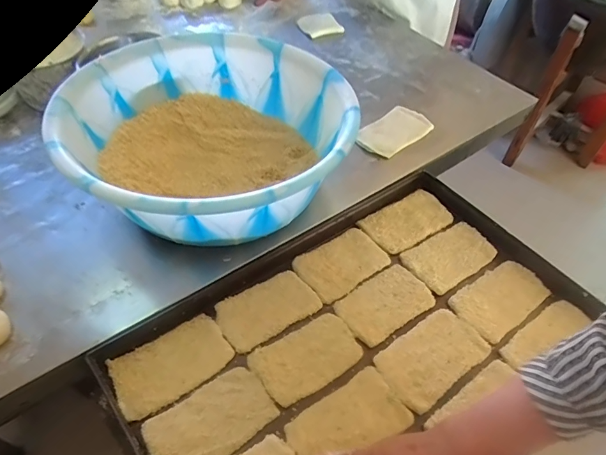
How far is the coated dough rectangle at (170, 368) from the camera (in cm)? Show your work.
Opposite edges: (117, 403), (232, 347)
Actual size ~ 16.5 cm
Size in the image = sqrt((232 - 117)**2 + (403 - 347)**2) = 128 px
Focal length ~ 400 px
Distance from the camera = focal length * actual size / size in the image = 400 * 16.5 / 128 = 51.6 cm
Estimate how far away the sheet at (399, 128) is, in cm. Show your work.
Opposite edges: (365, 150), (422, 114)
Actual size ~ 12.4 cm
Size in the image = sqrt((422 - 365)**2 + (150 - 114)**2) = 67 px
Distance from the camera = focal length * actual size / size in the image = 400 * 12.4 / 67 = 74.0 cm
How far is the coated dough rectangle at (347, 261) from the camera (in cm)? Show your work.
Opposite edges: (307, 284), (371, 239)
Actual size ~ 12.2 cm
Size in the image = sqrt((371 - 307)**2 + (284 - 239)**2) = 78 px
Distance from the camera = focal length * actual size / size in the image = 400 * 12.2 / 78 = 62.6 cm
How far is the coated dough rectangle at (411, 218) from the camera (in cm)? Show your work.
Opposite edges: (371, 239), (441, 203)
Actual size ~ 13.2 cm
Size in the image = sqrt((441 - 371)**2 + (239 - 203)**2) = 79 px
Distance from the camera = focal length * actual size / size in the image = 400 * 13.2 / 79 = 66.8 cm
